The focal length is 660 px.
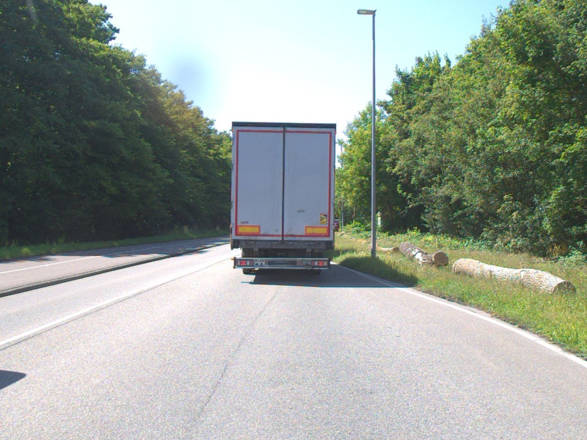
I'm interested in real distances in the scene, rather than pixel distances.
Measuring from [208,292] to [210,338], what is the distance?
18.1 ft

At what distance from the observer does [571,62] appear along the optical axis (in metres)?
20.2

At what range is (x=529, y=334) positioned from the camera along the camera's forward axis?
8.70 metres

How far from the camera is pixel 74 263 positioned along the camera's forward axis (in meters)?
24.2

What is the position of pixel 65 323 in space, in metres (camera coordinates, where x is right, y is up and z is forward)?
(-3.39, -1.47, 9.92)

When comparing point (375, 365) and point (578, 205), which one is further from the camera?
point (578, 205)

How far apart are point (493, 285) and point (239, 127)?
672 cm

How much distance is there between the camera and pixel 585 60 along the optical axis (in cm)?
1841

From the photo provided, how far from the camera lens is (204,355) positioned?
758cm

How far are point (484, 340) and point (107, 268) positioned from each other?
16844mm

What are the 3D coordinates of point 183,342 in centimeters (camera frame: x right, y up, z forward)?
(-142, -151, 854)

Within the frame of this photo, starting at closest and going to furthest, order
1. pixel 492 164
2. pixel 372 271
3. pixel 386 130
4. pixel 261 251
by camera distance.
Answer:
pixel 261 251, pixel 372 271, pixel 492 164, pixel 386 130

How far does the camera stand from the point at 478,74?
35075 millimetres

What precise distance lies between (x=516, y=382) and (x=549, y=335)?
271 centimetres

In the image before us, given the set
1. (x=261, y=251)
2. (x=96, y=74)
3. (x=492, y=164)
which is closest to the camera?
(x=261, y=251)

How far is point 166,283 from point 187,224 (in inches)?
2085

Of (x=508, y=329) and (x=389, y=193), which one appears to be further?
(x=389, y=193)

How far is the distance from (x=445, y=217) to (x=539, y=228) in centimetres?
2133

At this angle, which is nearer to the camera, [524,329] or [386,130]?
[524,329]

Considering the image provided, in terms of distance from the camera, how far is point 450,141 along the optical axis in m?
29.7

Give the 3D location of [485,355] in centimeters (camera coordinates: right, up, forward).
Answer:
(217, -146, 743)

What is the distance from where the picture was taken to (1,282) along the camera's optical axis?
1731cm

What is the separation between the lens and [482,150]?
24095 millimetres
